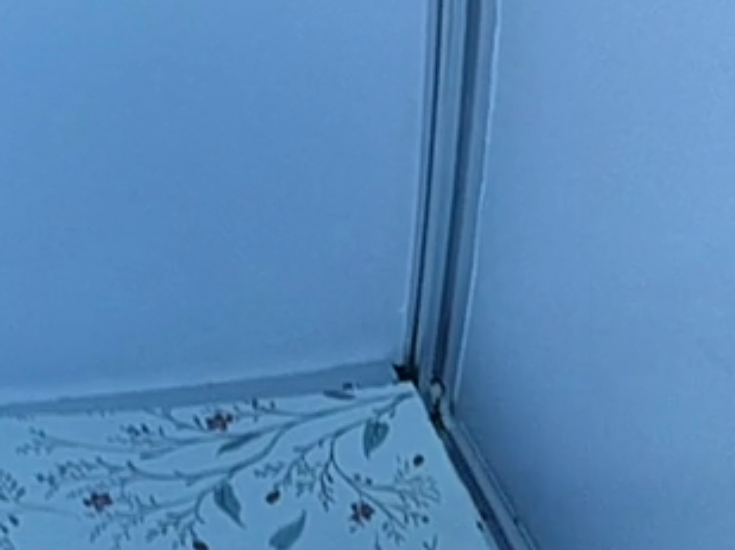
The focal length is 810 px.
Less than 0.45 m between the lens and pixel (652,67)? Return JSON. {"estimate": true}
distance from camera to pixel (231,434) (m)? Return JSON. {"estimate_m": 0.470}
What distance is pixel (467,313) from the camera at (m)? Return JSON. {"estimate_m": 0.535}
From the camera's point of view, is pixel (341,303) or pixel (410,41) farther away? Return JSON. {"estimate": "pixel (341,303)"}
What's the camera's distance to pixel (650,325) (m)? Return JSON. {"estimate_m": 0.337}
